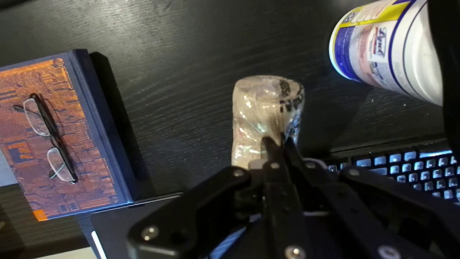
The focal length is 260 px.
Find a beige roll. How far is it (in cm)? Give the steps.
Pixel: (263, 104)
Edges: (232, 121), (299, 122)
Size in pixels = sqrt((299 - 232)**2 + (122 - 121)**2) = 67 px
Real size ~ 4.6 cm
Depth = focal length * real size / size in pixels = 260 * 4.6 / 67 = 17.9 cm
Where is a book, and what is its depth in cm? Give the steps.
Pixel: (81, 140)
Edges: (29, 61), (85, 212)
Size in pixels = sqrt((85 - 29)**2 + (212 - 61)**2) = 161 px
Real size ~ 22.9 cm
Depth = focal length * real size / size in pixels = 260 * 22.9 / 161 = 37.0 cm
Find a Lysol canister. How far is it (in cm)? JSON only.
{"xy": [384, 50], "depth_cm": 25.2}
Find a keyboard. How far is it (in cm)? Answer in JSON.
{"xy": [405, 169], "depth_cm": 41.7}
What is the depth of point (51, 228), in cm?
114.3
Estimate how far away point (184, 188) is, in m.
0.457
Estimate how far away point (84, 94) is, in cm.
35.9
